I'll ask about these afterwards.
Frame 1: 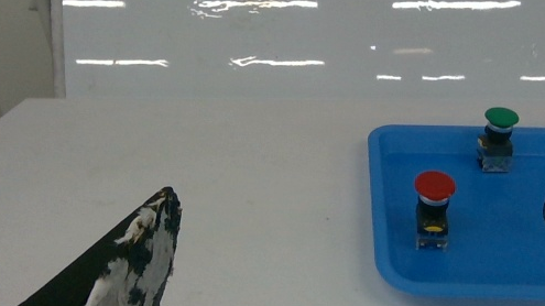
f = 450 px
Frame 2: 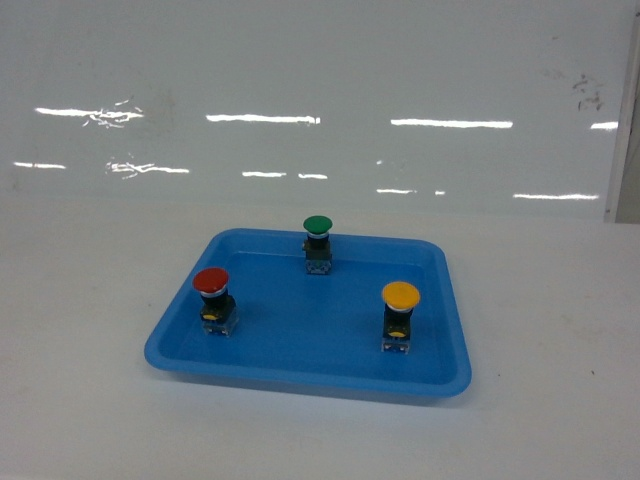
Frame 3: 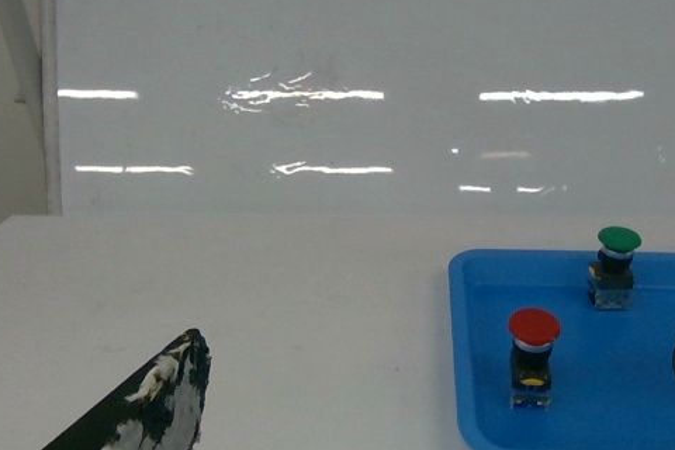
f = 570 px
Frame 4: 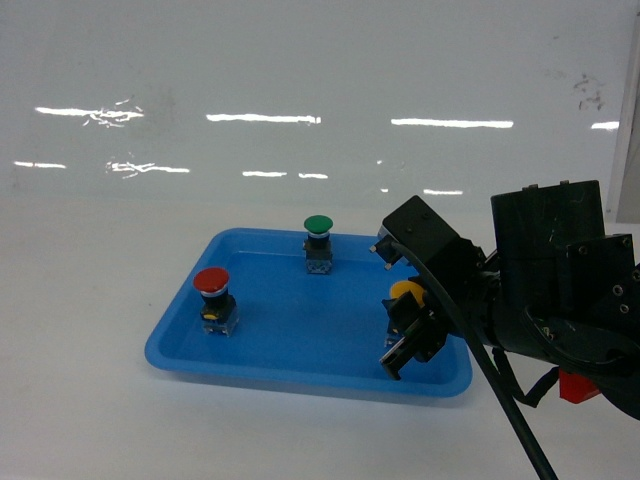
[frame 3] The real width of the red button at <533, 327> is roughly 3.5 cm.
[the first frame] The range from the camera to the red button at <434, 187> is 41.1 cm.
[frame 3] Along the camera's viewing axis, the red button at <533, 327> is 41.3 cm out.
